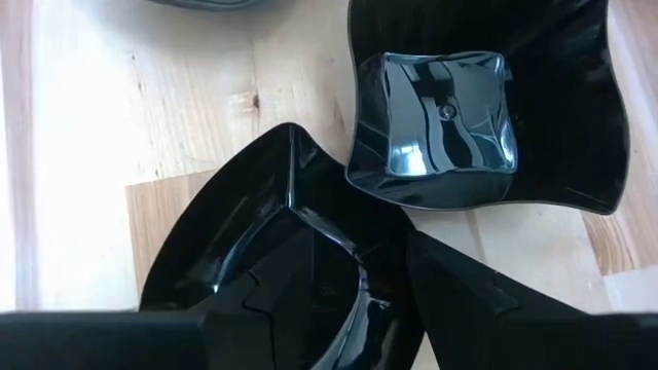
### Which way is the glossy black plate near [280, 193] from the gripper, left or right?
left

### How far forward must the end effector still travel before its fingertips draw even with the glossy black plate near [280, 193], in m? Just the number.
0.018

